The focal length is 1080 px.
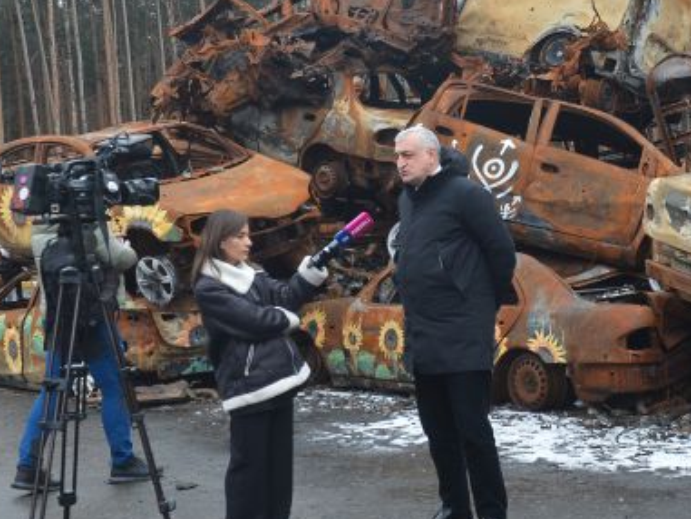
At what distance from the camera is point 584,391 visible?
301 inches

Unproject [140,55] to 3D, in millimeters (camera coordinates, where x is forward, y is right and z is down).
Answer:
(51544, -9481, -9539)

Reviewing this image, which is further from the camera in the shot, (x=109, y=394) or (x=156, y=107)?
(x=156, y=107)

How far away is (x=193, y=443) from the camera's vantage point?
7.92 m

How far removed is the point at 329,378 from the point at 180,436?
1.90 meters

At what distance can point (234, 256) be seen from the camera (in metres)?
4.90

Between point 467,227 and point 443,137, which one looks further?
point 443,137

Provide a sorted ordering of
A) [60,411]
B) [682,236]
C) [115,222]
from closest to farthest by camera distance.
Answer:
[60,411] → [682,236] → [115,222]

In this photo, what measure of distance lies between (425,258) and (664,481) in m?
2.16

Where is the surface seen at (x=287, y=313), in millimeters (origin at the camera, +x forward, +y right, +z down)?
(4869, -253, 237)

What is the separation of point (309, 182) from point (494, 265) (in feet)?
21.4

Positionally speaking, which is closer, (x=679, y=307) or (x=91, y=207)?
(x=91, y=207)

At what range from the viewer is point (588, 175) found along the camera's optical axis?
31.3 ft

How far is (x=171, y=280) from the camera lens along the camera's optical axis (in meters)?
9.75

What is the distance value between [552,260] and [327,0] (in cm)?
566

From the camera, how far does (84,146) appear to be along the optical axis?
1120 centimetres

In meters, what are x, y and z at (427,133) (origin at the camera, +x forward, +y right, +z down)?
(5.01, 0.38, -0.59)

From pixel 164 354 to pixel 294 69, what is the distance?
4.96 meters

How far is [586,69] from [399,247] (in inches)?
309

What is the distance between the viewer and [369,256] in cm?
1154

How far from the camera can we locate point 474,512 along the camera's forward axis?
18.0 feet

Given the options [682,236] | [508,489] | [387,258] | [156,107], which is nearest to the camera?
[508,489]

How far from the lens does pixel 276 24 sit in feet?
45.4
